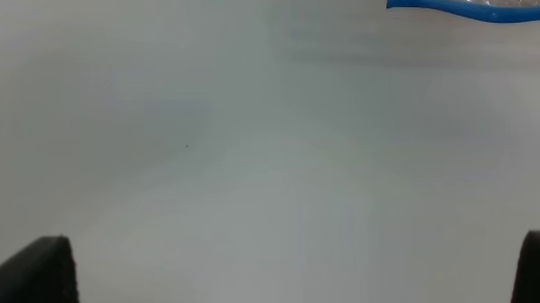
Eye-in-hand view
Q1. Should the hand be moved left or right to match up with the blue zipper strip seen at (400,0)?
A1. right

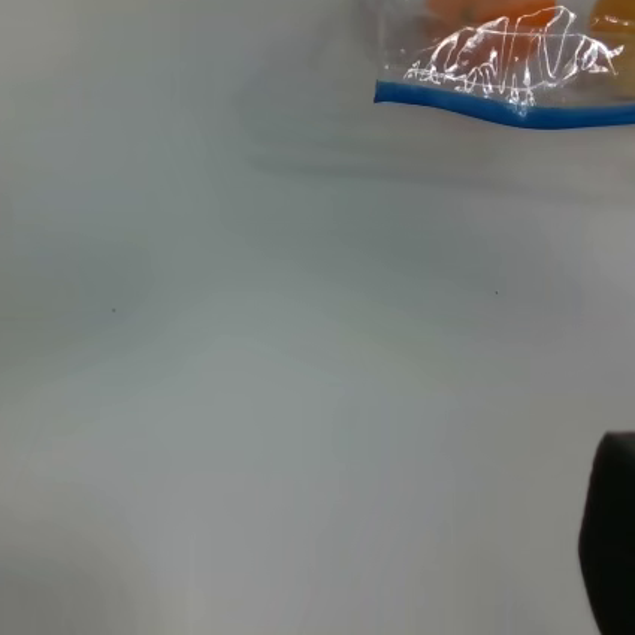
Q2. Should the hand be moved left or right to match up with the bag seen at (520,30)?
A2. right

